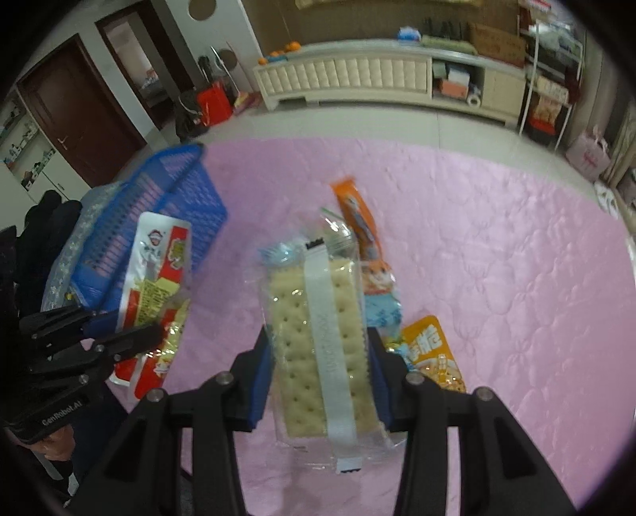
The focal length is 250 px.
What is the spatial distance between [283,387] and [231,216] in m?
0.33

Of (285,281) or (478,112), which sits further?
(478,112)

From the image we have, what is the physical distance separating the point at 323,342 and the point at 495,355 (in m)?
0.21

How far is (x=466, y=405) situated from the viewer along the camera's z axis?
63 millimetres

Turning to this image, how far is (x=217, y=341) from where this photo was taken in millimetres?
265

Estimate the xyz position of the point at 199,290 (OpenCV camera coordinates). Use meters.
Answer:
(-0.164, 0.029, 0.306)

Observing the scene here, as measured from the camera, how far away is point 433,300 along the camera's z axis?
23.7 centimetres

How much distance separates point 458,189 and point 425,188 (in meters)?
0.05

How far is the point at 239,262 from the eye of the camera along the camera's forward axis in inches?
12.35

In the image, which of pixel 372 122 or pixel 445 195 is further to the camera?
pixel 372 122

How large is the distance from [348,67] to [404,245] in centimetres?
138.3

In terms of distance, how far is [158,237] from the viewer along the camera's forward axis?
14.1cm

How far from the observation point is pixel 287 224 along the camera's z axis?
0.33 meters

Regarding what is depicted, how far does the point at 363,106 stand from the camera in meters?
1.24

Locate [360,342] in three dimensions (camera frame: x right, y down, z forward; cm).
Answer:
(1.6, 2.9, 9.4)

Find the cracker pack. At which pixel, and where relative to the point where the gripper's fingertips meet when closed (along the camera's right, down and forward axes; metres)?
(314, 337), offset (-0.003, -0.010, -0.037)

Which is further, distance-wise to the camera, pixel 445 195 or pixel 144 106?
pixel 144 106

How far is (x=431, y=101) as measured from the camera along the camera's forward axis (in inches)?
41.89
